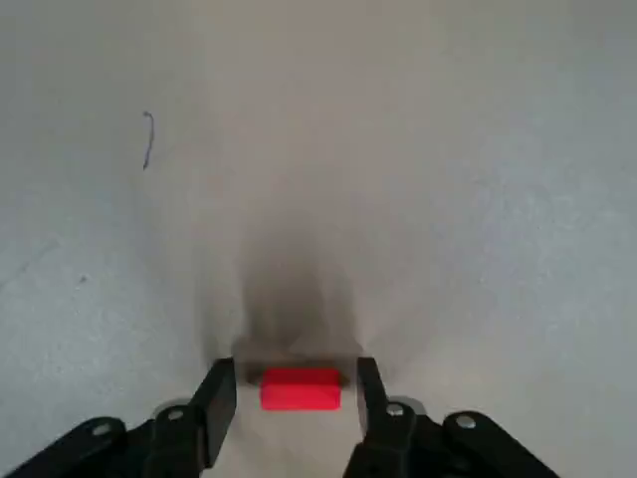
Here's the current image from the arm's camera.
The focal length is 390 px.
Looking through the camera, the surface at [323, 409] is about 150 millimetres away.
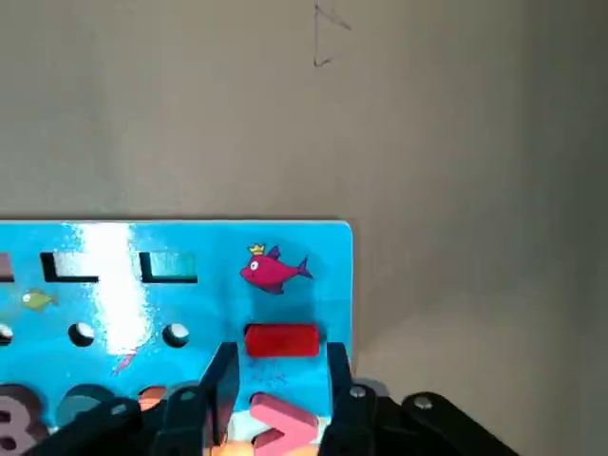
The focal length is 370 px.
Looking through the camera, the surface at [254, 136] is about 155 millimetres away.
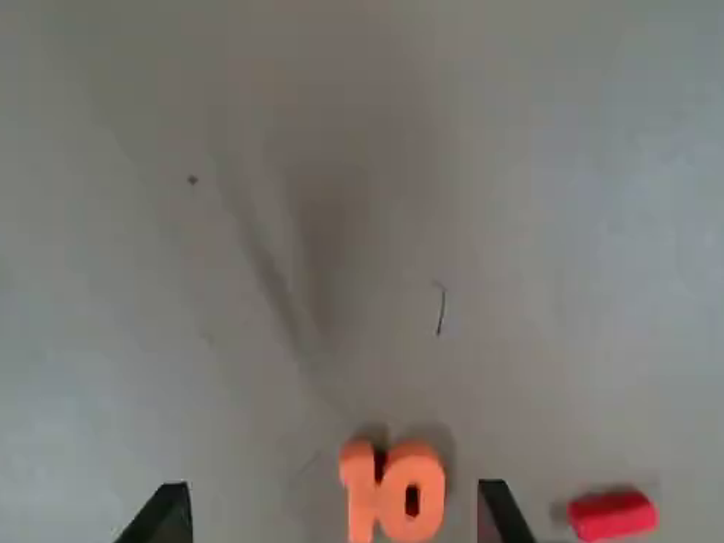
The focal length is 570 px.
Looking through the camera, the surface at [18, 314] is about 199 millimetres away.
